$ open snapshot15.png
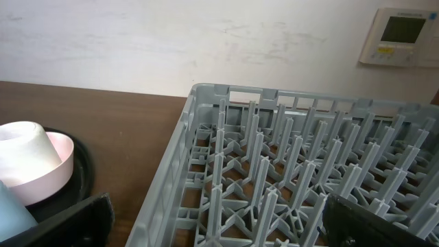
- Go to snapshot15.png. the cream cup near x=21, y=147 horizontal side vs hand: Left
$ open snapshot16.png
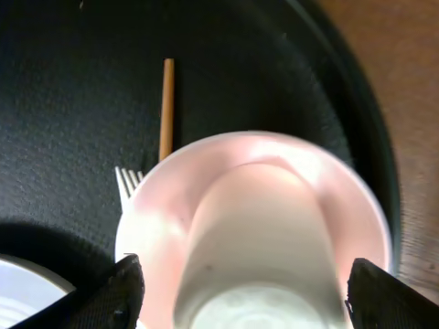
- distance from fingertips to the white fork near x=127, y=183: 0.107 metres
